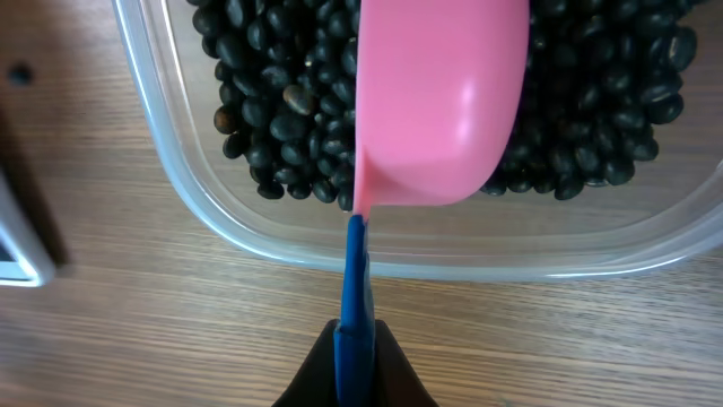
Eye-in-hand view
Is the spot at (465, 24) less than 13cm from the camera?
yep
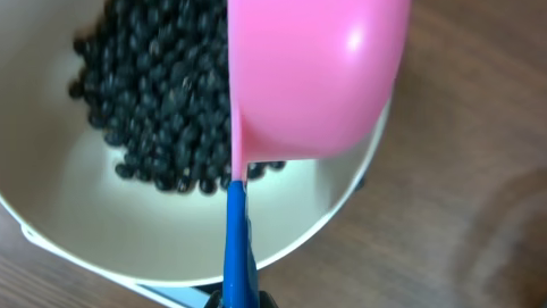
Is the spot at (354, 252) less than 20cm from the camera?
nope
